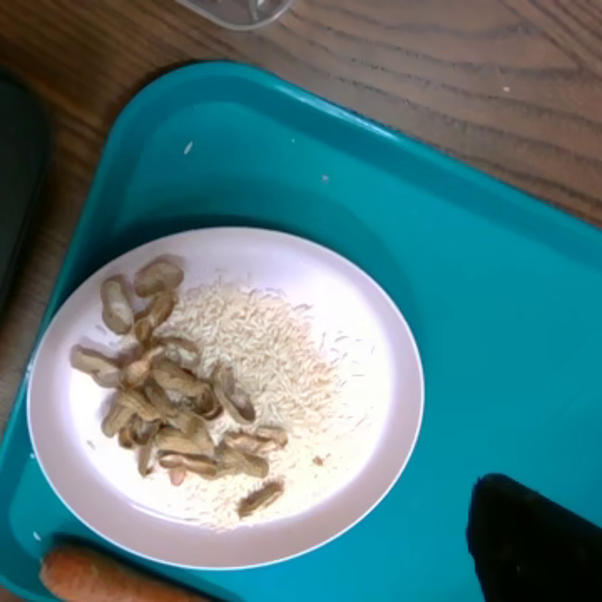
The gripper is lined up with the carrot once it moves 7.4 cm to the left and 19.0 cm down.
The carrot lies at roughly 29.3 cm from the camera.
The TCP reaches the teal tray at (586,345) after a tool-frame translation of 18.5 cm to the right, 6.8 cm down and 16.7 cm forward.
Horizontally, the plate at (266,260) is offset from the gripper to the right.
